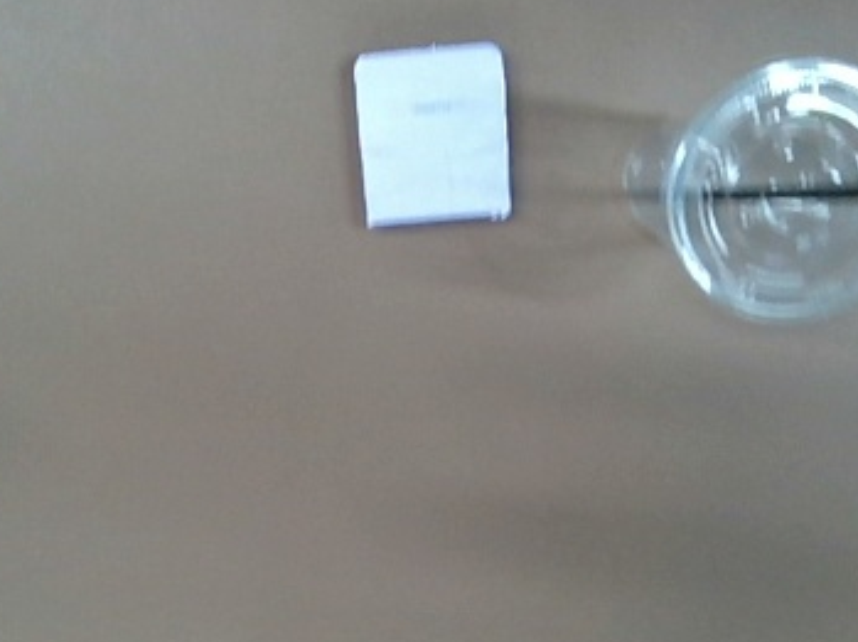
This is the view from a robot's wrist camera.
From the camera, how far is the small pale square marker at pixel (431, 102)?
47.7 cm.
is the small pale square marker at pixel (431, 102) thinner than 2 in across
no
